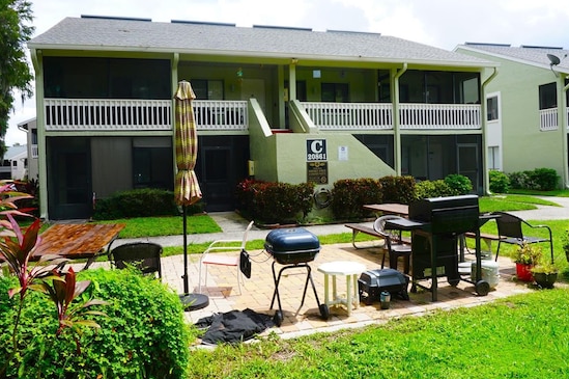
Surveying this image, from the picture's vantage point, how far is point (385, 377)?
3468mm

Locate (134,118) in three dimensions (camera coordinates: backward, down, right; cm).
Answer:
(-1510, -262, -557)

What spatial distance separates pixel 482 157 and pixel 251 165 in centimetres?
1060

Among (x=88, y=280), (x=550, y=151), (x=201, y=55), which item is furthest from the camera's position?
(x=550, y=151)

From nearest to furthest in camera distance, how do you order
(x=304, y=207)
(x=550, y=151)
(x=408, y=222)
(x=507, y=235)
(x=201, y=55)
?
(x=408, y=222), (x=507, y=235), (x=304, y=207), (x=201, y=55), (x=550, y=151)

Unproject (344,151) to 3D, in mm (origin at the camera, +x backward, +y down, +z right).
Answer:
(-13338, -1246, 1938)

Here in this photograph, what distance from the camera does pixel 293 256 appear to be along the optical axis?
15.6 feet

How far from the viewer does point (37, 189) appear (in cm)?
1552

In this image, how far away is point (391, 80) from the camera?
1783 cm

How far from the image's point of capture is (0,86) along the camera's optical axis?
18422 millimetres

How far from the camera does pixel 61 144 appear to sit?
14.4 metres

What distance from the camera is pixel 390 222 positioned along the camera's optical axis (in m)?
5.90

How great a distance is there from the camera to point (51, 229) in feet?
21.0

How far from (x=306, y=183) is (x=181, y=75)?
859 centimetres

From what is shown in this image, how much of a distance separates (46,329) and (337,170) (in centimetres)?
1112

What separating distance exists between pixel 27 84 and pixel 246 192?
53.1ft

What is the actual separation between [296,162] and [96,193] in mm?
7545

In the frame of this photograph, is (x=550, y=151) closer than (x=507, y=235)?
No

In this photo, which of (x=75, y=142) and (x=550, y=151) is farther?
(x=550, y=151)

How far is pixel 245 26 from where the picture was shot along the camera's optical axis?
73.7 ft

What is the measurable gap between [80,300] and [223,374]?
137cm

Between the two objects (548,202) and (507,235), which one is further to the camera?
(548,202)

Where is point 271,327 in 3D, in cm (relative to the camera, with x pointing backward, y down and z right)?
(-468, 155, -15)
